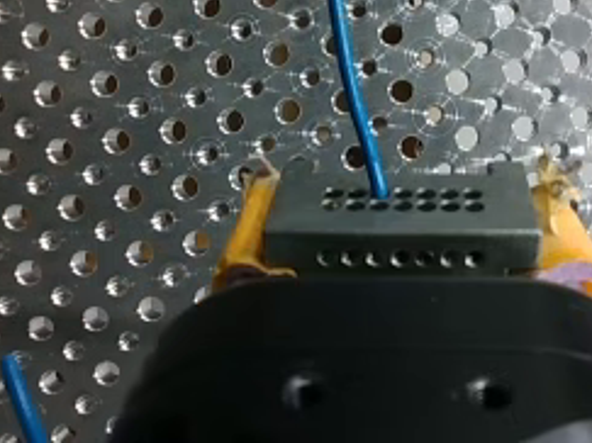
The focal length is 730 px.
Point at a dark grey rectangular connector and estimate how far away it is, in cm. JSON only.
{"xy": [454, 225], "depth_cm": 10.9}
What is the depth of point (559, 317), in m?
0.080
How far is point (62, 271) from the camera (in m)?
0.259
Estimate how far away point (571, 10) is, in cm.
25.2
